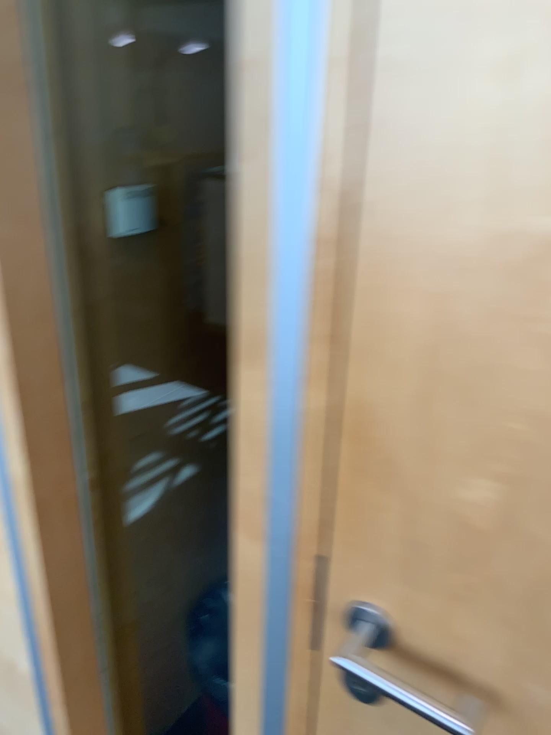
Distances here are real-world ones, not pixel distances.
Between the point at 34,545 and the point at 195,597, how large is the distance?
2.22 feet

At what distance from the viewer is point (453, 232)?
0.48m

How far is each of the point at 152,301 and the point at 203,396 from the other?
23cm

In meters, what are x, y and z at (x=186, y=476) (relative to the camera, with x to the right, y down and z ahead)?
(-0.21, 0.28, 1.46)

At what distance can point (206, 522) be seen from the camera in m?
1.58

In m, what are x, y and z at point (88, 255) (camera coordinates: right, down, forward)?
(-0.31, -0.17, 1.00)

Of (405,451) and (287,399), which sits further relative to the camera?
(287,399)

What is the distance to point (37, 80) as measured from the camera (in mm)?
832

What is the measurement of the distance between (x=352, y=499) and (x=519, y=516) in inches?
6.5

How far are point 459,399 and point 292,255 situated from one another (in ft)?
0.66

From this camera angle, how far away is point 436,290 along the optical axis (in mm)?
499

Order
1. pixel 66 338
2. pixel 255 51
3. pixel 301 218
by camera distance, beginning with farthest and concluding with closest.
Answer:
pixel 255 51, pixel 66 338, pixel 301 218

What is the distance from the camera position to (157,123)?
1065 millimetres

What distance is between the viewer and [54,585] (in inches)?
44.2

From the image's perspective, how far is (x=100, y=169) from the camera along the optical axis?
101 cm

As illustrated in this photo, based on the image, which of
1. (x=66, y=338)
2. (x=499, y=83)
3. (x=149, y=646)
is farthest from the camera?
(x=149, y=646)

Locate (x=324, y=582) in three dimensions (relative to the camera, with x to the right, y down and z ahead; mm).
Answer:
(56, 251, 683)

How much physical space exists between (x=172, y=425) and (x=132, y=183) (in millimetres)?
448

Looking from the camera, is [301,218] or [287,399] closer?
[301,218]

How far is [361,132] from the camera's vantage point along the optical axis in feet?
1.63

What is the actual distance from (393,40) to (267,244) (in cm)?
21

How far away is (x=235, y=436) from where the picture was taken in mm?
746
